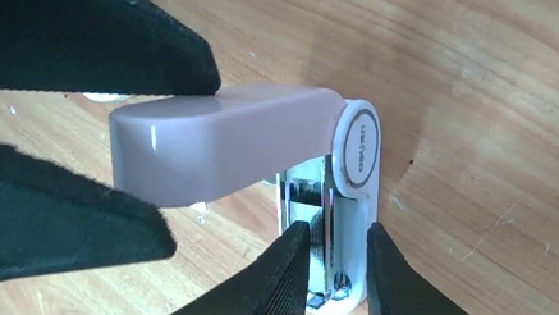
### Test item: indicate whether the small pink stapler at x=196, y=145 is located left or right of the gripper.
left

